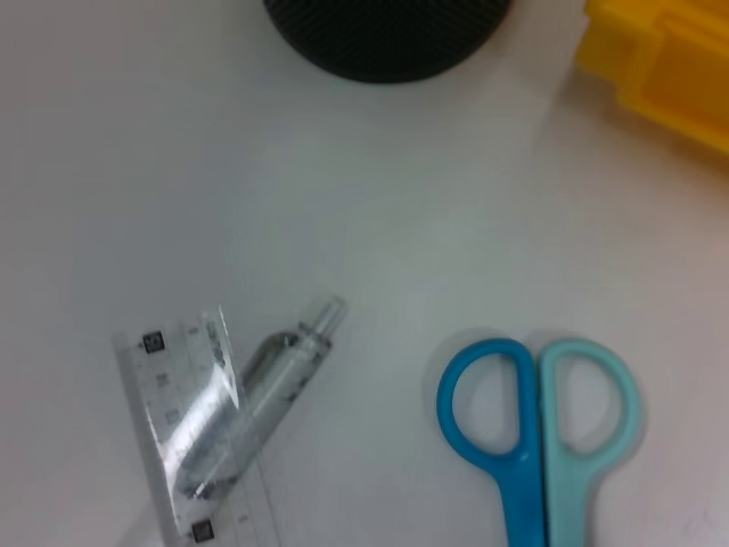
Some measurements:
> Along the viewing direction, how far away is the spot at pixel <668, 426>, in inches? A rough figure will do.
7 in.
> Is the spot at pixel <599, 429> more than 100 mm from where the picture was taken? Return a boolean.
True
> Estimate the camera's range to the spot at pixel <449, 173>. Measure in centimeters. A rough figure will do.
20 cm.
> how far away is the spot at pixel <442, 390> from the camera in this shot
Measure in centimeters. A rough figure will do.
19 cm.
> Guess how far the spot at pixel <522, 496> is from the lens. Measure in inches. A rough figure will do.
7 in.
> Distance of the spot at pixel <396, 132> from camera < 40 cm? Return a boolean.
True
